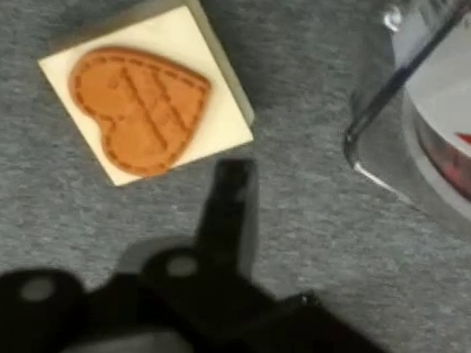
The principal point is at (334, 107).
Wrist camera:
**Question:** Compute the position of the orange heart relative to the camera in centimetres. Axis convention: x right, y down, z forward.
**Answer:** (-6.0, -0.5, 24.9)

